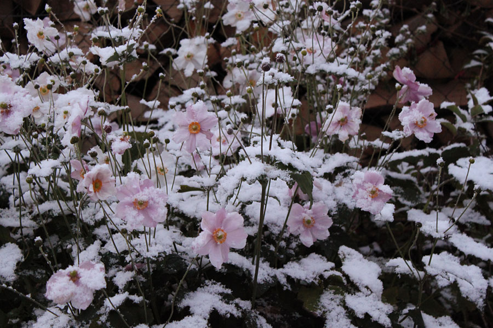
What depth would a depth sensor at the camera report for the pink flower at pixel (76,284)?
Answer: Around 601 mm.
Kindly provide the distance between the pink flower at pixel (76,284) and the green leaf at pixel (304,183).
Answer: It's about 236 mm.
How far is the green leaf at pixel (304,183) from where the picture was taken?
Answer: About 639 mm from the camera.
